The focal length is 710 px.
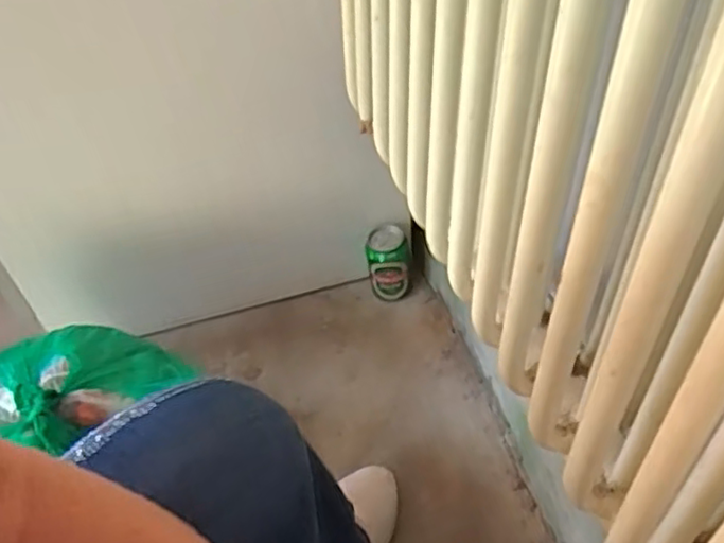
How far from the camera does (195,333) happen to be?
3.678 ft

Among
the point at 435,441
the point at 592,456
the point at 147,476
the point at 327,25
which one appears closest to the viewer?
the point at 147,476

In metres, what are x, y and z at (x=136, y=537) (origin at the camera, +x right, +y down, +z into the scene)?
(-0.107, 0.127, 0.344)

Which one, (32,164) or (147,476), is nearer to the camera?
(147,476)

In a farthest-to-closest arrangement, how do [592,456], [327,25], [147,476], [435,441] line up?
[435,441] → [327,25] → [592,456] → [147,476]

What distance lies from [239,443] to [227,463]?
13 mm

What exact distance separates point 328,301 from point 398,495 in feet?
1.117

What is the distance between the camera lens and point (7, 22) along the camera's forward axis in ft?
2.249

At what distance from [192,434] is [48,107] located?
1.804ft

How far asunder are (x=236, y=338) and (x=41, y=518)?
2.583 ft

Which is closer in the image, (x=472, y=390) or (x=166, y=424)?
(x=166, y=424)

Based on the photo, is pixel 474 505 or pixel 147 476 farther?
pixel 474 505

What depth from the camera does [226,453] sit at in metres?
0.409

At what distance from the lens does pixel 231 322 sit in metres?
1.134

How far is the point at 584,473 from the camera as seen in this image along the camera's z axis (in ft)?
1.475

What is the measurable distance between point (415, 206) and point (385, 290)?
44.4 cm

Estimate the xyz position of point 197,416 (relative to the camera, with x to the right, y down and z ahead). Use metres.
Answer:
(-0.096, 0.085, 0.422)

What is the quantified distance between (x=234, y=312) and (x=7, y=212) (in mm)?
347

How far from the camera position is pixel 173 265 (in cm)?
104.9

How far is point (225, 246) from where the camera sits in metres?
1.045

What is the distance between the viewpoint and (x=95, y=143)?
0.886 metres

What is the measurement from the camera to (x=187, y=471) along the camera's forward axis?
40.2 cm

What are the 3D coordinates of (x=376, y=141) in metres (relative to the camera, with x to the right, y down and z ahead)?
(0.016, -0.135, 0.734)
